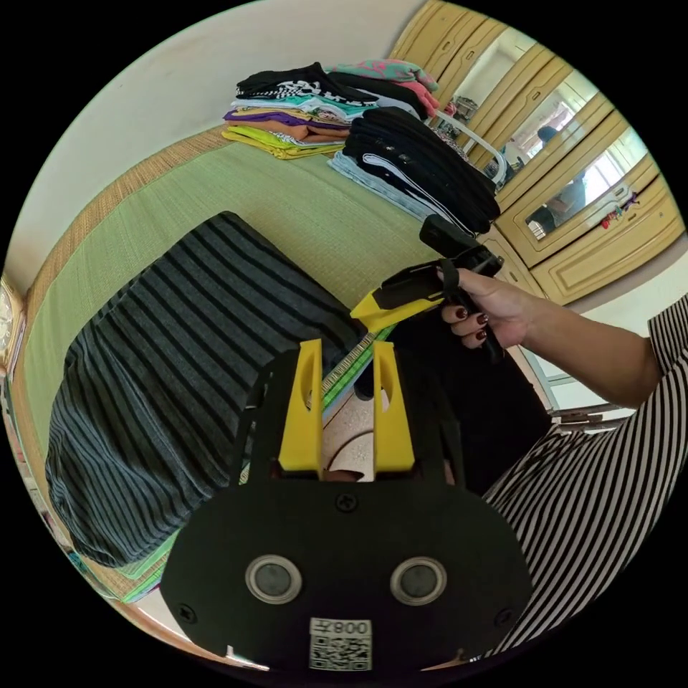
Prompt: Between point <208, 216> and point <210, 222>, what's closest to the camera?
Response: Closer: point <210, 222>

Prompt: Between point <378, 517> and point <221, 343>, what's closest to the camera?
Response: Closer: point <378, 517>

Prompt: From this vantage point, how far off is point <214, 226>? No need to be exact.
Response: Approximately 11 inches.

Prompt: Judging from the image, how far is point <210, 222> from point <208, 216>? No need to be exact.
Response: Best guess: 6 inches.

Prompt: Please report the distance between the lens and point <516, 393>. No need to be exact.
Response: Around 11 inches.

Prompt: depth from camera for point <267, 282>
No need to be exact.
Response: Approximately 12 inches.

